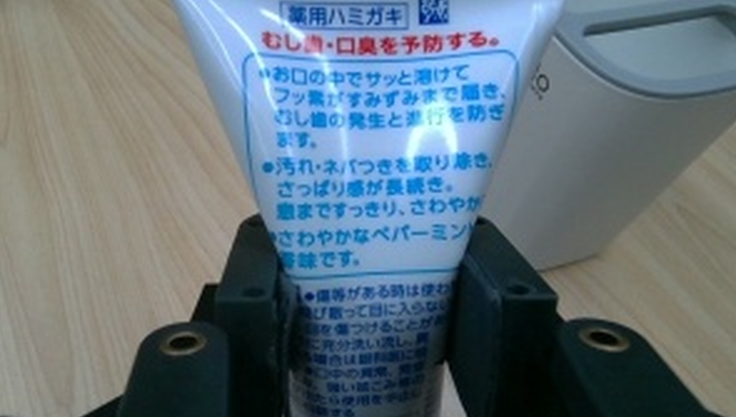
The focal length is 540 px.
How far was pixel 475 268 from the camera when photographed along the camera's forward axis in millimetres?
84

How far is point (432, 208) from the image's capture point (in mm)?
83

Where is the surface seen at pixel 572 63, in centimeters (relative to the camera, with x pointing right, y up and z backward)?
(6.2, 4.4, -17.2)

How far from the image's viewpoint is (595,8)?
24.3cm

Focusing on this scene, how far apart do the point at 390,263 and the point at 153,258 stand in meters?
0.18

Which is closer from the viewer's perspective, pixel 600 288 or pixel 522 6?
pixel 522 6

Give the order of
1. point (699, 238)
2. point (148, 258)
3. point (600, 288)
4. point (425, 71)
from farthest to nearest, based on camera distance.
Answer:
1. point (699, 238)
2. point (600, 288)
3. point (148, 258)
4. point (425, 71)

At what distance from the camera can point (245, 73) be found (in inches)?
2.99

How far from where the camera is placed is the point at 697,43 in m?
0.20

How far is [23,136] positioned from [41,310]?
0.10 m

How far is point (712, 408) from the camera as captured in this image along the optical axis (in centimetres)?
23.0

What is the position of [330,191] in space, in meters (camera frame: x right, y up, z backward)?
(-0.006, 0.003, -0.080)

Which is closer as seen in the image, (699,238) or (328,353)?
(328,353)

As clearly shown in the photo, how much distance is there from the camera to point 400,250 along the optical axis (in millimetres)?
84

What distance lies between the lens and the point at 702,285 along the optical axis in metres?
0.27

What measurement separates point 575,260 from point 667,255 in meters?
0.06
